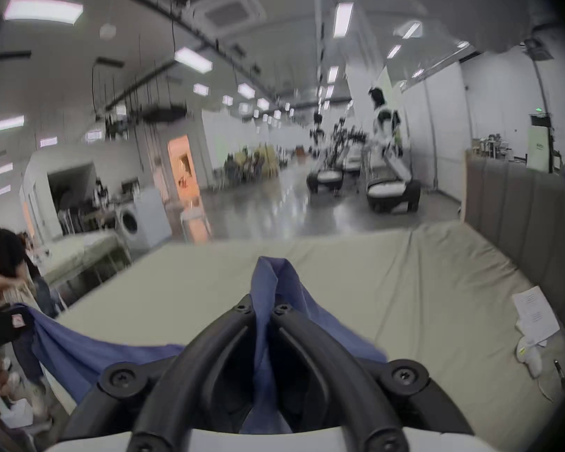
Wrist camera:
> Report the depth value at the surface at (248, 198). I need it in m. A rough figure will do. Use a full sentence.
From where the picture was taken, the surface at (248, 198) is about 5.0 metres away.
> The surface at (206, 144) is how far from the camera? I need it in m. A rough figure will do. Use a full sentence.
From the viewpoint of this photo, the surface at (206, 144) is 6.8 metres away.
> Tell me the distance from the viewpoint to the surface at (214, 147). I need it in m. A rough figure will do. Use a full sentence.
Measured from the camera, the surface at (214, 147) is 7.2 metres away.
